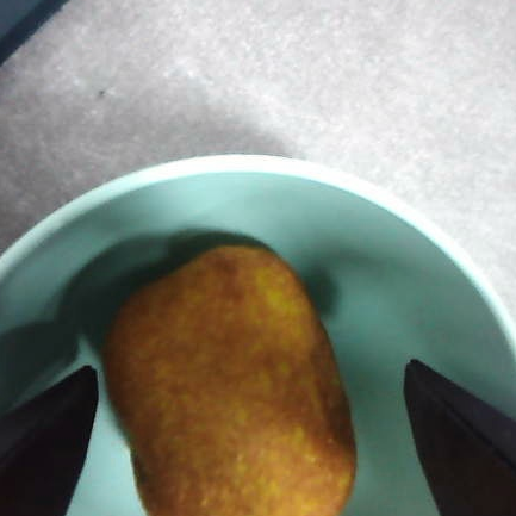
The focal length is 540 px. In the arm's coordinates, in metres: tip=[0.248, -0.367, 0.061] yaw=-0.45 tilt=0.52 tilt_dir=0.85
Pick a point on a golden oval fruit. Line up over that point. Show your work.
Golden oval fruit: pixel (229, 391)
Spot straight below the gripper: (257, 378)
Gap right in the picture ≈ -0.008 m
Gap up in the picture ≈ -0.002 m
Picture right, in the arm's axes = (cos(yaw), sin(yaw)) = (cos(-0.45), sin(-0.45)) = (0.900, -0.435)
Picture up, in the arm's axes = (-sin(yaw), cos(yaw)) = (0.435, 0.900)
Move = gap right × picture right + gap up × picture up = -0.008 × (0.900, -0.435) + (-0.002) × (0.435, 0.900) = (-0.008, 0.002) m
Goal = tip + move = (0.248, -0.367) + (-0.008, 0.002) = (0.240, -0.365) m
Length of the move = √((-0.008)² + 0.002²) = 0.008 m
Lined up before moving (within 0.02 m)? 0.008 < 0.02, so yes
